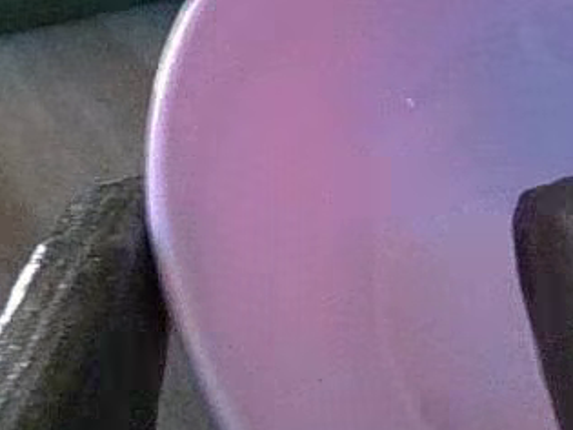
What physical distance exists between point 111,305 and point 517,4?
10.6cm

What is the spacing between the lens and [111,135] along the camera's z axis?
7.23 inches

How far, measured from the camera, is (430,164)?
14.5 centimetres

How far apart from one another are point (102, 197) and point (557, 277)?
5.3cm

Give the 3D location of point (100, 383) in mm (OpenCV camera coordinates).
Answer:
(-17, 15, 68)

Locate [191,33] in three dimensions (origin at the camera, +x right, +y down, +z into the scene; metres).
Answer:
(-0.012, -0.024, 0.098)

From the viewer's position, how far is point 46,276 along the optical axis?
0.242 ft

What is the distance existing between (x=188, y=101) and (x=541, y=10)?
8.4cm

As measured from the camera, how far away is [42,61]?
20.0cm

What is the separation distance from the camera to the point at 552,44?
14.5cm

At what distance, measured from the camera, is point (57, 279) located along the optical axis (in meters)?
0.073

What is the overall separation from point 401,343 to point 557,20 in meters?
0.071

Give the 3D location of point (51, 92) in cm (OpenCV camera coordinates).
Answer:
(-6.0, -3.2, 19.2)

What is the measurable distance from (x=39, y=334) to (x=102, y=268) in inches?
0.40

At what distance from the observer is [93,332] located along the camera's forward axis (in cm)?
6.9

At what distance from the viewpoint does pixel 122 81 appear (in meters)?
0.197

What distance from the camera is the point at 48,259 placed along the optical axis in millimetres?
76
